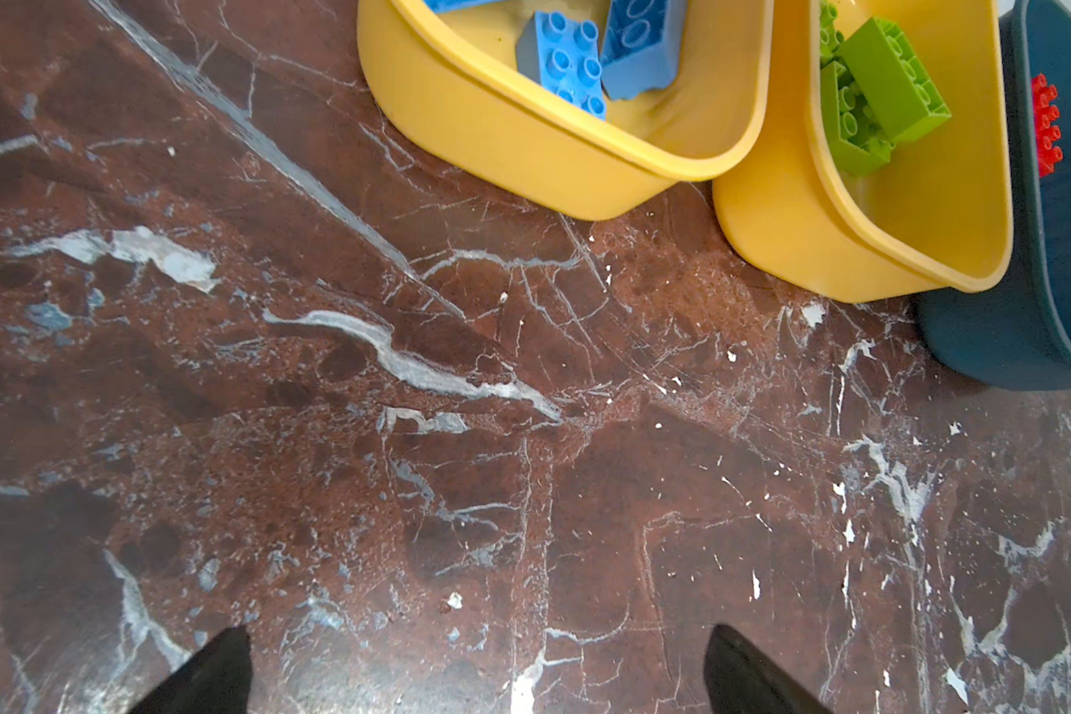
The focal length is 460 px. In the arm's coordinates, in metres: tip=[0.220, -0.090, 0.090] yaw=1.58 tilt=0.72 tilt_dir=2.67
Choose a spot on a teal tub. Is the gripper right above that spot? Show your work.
Teal tub: at (992, 342)
Where the gripper would land: (386, 574)
Gap right in the picture ≈ 0.365 m
Gap up in the picture ≈ 0.109 m
Picture right, in the arm's axes = (cos(yaw), sin(yaw)) = (cos(1.58), sin(1.58)) = (-0.009, 1.000)
Picture up, in the arm's axes = (-sin(yaw), cos(yaw)) = (-1.000, -0.009)
Move = gap right · picture right + gap up · picture up = 0.365 · (-0.009, 1.000) + 0.109 · (-1.000, -0.009) = (-0.112, 0.364) m
New position = tip + move = (0.220, -0.090) + (-0.112, 0.364) = (0.108, 0.274) m
Length of the move = √((-0.112)² + 0.364²) = 0.381 m
Lined up (within 0.02 m)? 0.381 ≥ 0.02, so no
